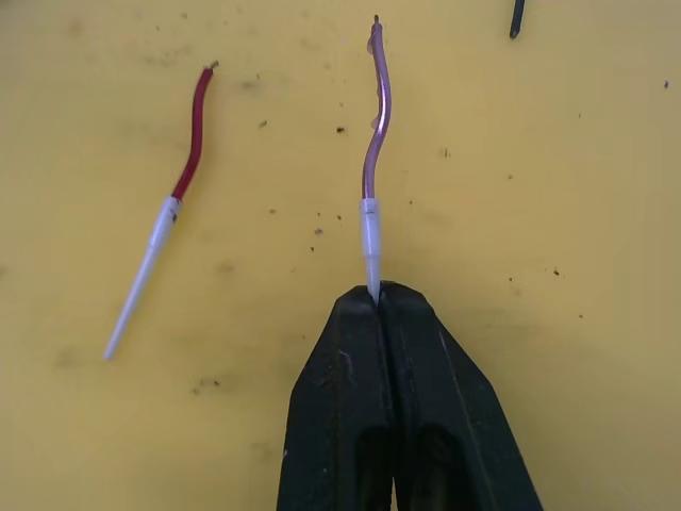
Does the point at [71, 338] appear closer to the camera than the point at [278, 122] in this picture? Write 1 for yes and 0 for no.
=> 1
I wonder if the point at [168, 51] is further away from the camera than the point at [151, 256]. Write 1 for yes and 0 for no.
=> 1
what depth is the point at [223, 143] at
Give it in cm. Just the number.
=> 12.5
What distance is the point at [160, 253] from the camera at? Give it in cm. Just the number.
=> 11.3
In this picture, how far from the camera is the point at [501, 274]? Give it in cm. Just the number.
=> 11.5
What's the 3D distance the point at [278, 122] to the point at [501, 274]? Give it in cm. Just the number.
=> 8.0
